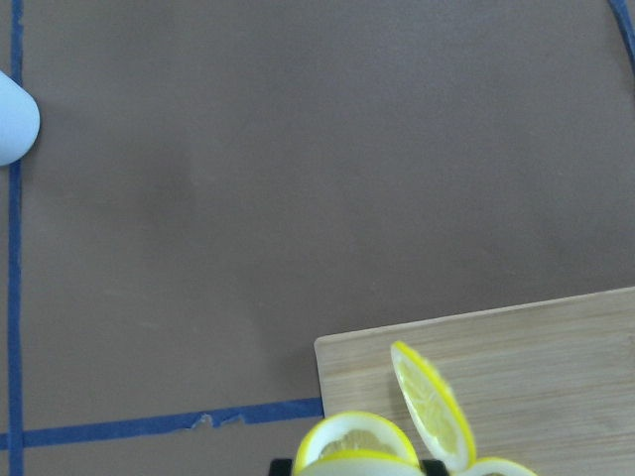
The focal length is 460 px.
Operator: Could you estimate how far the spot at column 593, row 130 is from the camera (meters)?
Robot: 0.254
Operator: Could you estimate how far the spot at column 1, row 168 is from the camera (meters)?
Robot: 0.320
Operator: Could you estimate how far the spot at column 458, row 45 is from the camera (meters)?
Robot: 0.277
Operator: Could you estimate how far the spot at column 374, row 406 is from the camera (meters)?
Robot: 0.233
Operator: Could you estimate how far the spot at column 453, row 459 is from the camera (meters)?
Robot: 0.215
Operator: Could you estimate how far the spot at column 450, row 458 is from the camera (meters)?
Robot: 0.215
